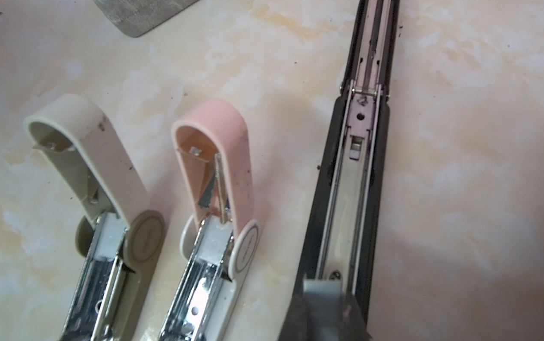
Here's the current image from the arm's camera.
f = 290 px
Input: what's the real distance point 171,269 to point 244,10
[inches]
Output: About 6.3 in
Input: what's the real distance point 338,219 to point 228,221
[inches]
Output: About 2.0 in
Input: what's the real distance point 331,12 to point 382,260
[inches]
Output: About 5.9 in
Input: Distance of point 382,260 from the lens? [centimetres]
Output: About 13.9 cm
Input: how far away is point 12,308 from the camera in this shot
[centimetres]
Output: About 17.7 cm
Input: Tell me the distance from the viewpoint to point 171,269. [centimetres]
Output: About 16.3 cm
